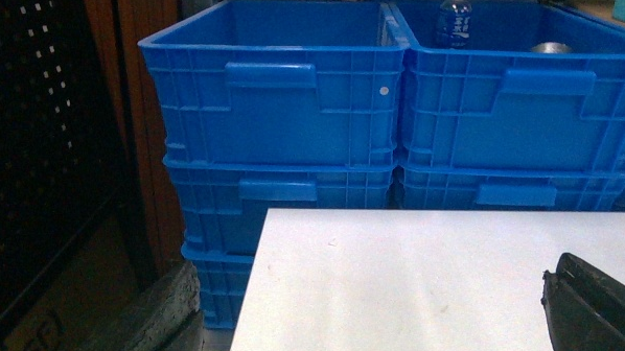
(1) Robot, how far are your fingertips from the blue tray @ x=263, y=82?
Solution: 41.9 centimetres away.
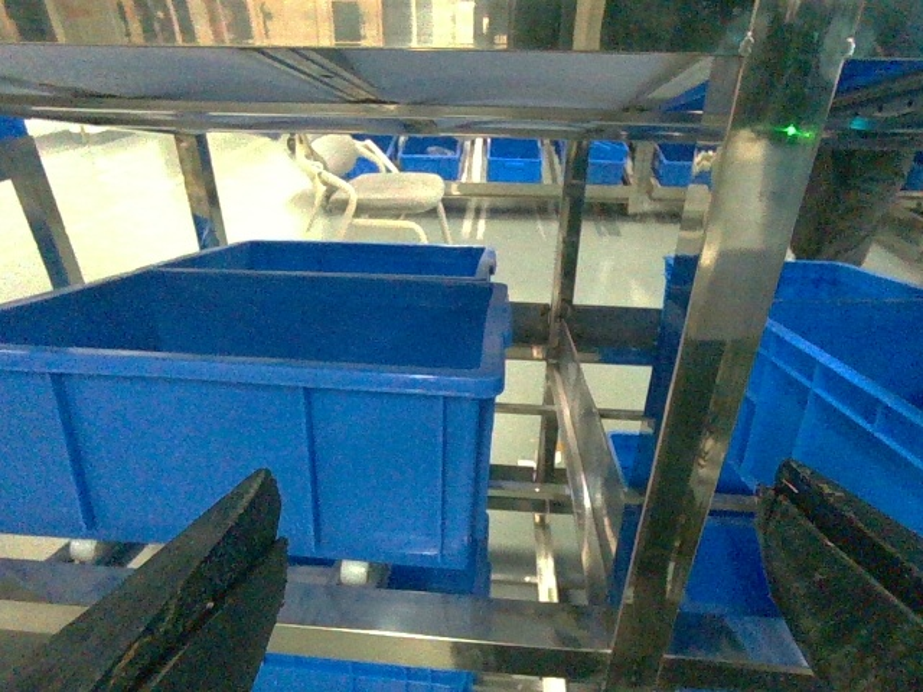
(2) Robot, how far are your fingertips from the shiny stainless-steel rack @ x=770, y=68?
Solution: 21.1 centimetres away.
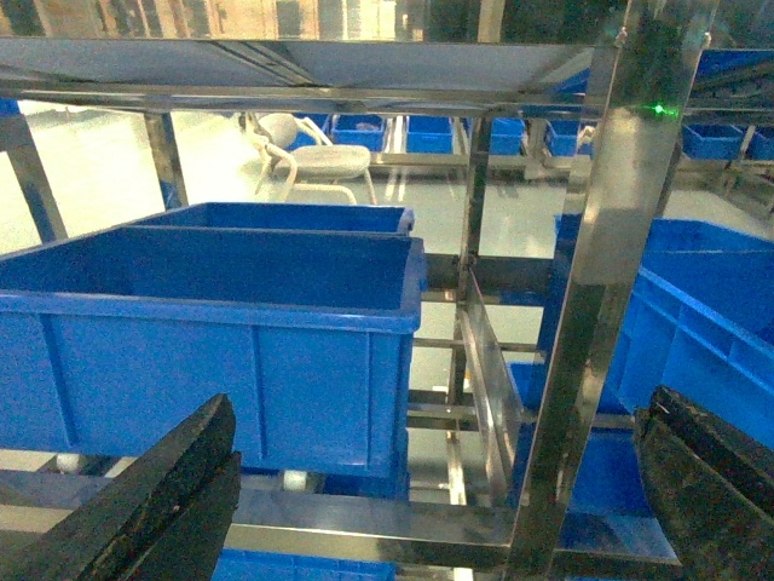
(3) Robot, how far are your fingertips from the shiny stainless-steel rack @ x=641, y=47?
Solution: 21.3 centimetres away.
